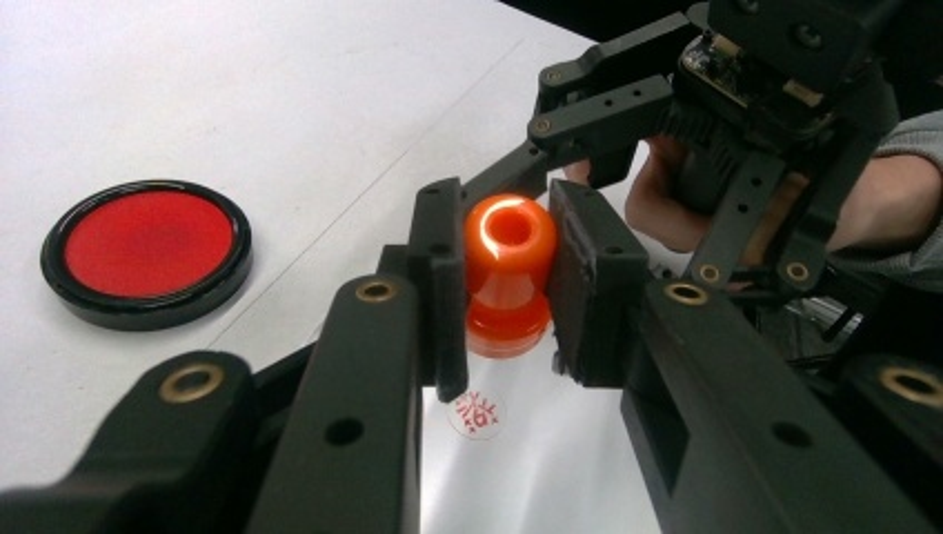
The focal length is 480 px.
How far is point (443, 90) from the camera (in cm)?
33.1
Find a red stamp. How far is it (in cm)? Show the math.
Location: (477, 417)
Opposite edges: (451, 409), (500, 421)
Size in pixels = √((500 − 451)² + (421 − 409)²) = 50 px
Actual size ≈ 2.0 cm
Distance from the camera = focal length × actual size / size in pixels = 480 × 2.0 / 50 = 19.2 cm
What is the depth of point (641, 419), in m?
0.08
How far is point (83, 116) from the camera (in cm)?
23.2
